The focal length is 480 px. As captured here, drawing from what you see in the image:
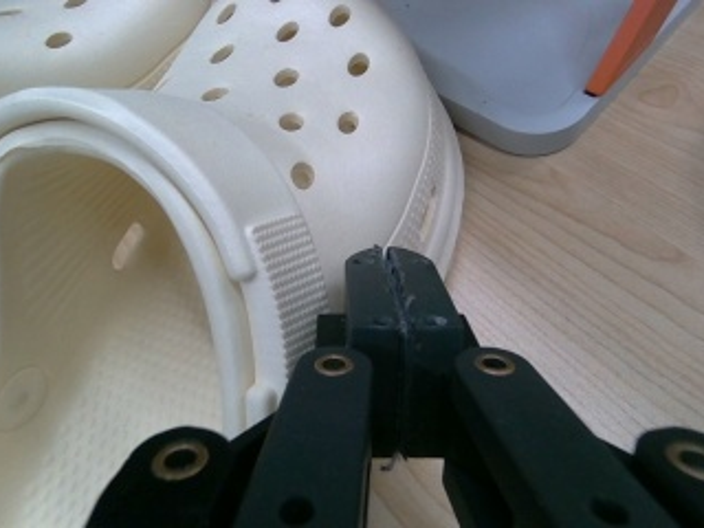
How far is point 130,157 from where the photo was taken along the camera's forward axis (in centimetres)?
8.3

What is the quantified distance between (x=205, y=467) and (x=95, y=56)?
0.568ft

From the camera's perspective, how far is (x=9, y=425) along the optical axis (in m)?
0.126

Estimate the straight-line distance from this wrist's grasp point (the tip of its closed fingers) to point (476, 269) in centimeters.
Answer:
6.9

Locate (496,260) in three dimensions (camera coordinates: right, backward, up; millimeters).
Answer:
(51, -171, 1)

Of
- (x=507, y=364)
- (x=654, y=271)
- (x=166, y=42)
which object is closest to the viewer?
(x=507, y=364)

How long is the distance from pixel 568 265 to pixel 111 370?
160mm

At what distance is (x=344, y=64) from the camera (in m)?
0.144

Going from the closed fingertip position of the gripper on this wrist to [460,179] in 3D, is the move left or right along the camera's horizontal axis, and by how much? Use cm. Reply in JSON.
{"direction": "right", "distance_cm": 3.3}

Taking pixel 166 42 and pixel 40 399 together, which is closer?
pixel 40 399

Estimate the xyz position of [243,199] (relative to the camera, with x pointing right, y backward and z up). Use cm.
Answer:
(-1.9, -8.5, 1.2)

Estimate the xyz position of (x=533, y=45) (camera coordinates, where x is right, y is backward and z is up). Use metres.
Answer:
(0.076, -0.200, 0.092)

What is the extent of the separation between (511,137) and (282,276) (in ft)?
0.435

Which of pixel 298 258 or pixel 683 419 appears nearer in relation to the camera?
pixel 298 258

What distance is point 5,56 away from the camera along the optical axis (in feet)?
0.523

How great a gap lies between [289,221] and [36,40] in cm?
14.3

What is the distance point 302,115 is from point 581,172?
0.114 meters

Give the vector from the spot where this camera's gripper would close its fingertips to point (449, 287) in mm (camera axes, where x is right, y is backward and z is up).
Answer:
(27, -57, -2)

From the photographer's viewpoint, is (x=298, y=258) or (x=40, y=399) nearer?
(x=298, y=258)

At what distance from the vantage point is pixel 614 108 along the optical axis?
0.193m

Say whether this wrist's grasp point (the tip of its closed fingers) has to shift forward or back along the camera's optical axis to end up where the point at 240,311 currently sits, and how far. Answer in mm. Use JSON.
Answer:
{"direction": "back", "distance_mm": 26}

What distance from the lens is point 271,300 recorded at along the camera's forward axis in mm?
85

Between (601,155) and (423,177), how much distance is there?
0.286ft

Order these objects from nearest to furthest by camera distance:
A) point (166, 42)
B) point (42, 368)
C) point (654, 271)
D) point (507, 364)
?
point (507, 364) → point (42, 368) → point (654, 271) → point (166, 42)

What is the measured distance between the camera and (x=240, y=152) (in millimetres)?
91

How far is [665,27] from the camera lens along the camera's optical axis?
0.196 m

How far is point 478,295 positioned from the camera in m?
0.166
